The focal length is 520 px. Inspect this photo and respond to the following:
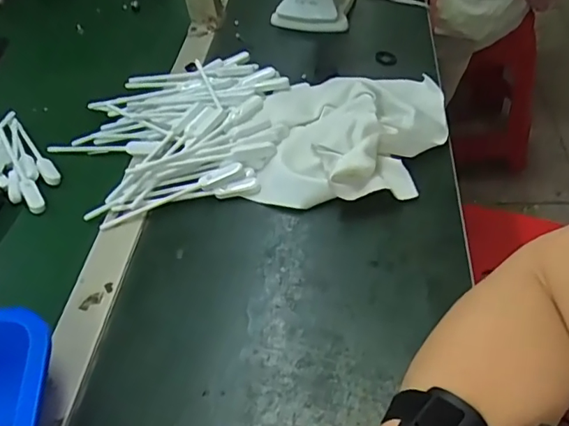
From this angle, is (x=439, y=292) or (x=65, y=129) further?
(x=65, y=129)

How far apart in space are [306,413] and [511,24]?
1063 mm

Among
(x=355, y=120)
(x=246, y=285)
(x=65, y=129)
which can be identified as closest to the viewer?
(x=246, y=285)

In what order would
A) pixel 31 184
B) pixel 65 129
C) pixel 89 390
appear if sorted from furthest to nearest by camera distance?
pixel 65 129 → pixel 31 184 → pixel 89 390

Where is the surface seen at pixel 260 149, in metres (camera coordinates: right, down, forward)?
(-0.024, -0.063, 0.519)

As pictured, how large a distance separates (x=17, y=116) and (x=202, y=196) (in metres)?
0.303

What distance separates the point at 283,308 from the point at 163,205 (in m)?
0.172

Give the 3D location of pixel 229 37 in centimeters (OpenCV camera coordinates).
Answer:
(-7.8, -25.0, 75.3)

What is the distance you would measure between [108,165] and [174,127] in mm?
80

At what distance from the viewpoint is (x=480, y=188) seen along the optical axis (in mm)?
1369

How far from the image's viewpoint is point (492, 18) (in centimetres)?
106.6

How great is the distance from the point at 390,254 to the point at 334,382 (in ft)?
0.395

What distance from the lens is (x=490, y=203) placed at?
1399 millimetres

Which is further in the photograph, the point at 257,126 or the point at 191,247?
the point at 257,126

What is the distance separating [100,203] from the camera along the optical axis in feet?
1.737

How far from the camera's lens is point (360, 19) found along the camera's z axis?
2.563ft

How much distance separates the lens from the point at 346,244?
456mm

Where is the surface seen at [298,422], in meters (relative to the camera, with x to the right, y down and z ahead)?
(0.010, 0.144, 0.358)

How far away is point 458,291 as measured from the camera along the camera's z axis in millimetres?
405

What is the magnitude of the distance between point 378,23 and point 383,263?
0.463 m

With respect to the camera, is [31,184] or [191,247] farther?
[31,184]

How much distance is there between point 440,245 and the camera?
436 mm

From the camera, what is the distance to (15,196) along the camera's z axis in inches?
21.74
